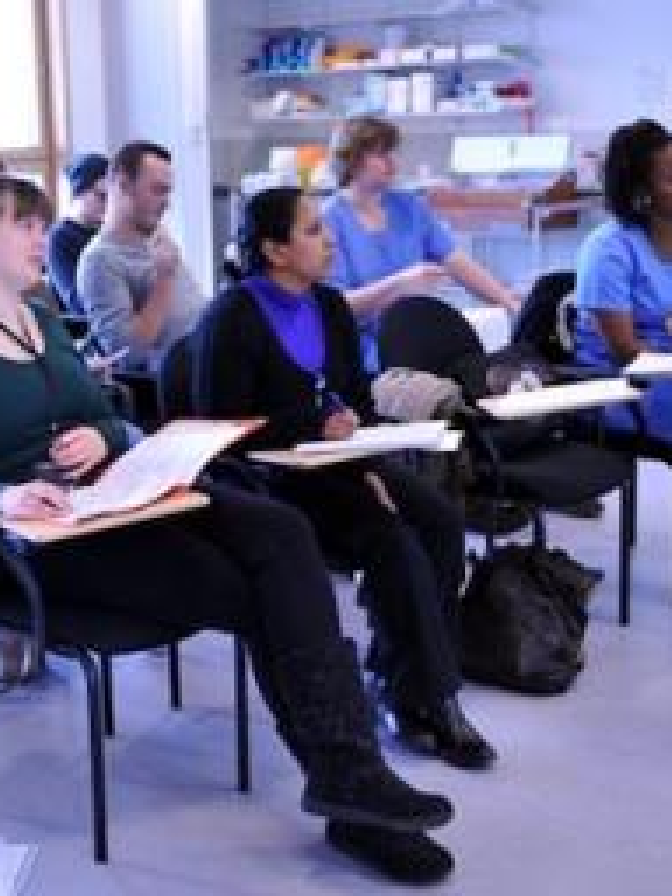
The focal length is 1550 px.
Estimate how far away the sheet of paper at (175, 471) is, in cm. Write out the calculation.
Opposite edges: (74, 521), (242, 420)
Actual size ≈ 32.3 cm
Apparent size = sqrt((242 - 74)^2 + (521 - 420)^2) = 196 px
Depth = focal length * actual size / apparent size = 1550 * 32.3 / 196 = 255.4 cm
